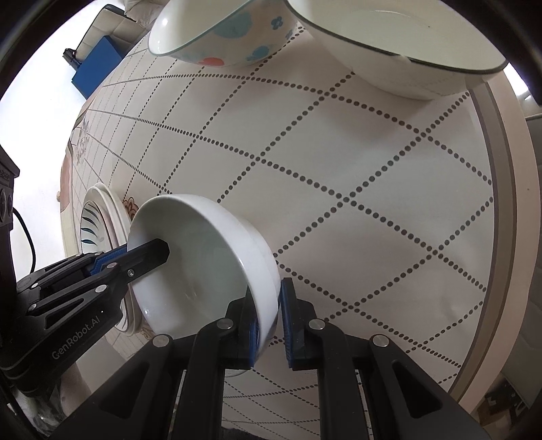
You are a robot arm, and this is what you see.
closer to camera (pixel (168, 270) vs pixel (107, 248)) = Pixel (168, 270).
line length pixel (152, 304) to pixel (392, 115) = 20.8 cm.
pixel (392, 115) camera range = 9.1 cm.
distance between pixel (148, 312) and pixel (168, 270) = 3.8 cm.
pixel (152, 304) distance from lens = 13.6 cm.
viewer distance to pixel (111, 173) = 23.7 cm.
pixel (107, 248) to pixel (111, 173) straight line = 11.0 cm.
